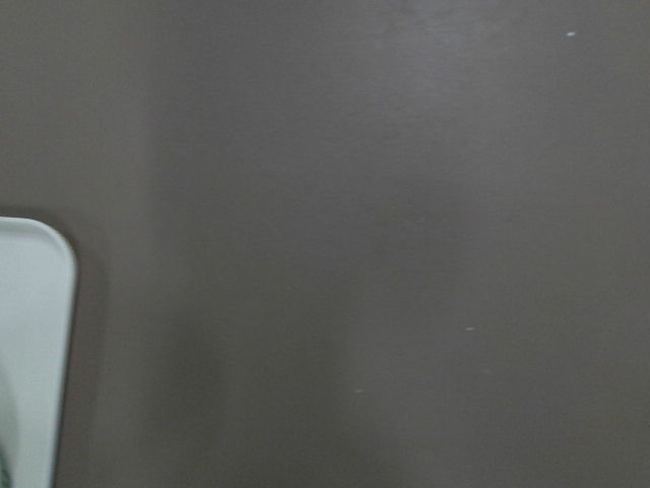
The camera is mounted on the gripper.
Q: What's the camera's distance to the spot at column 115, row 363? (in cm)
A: 29.5 cm
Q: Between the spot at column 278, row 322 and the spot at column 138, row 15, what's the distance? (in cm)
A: 21.9 cm
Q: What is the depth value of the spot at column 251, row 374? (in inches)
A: 11.5 in
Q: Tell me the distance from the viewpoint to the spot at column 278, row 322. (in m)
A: 0.293 m
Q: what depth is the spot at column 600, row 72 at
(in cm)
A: 29.4 cm
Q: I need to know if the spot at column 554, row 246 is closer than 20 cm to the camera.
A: Nope
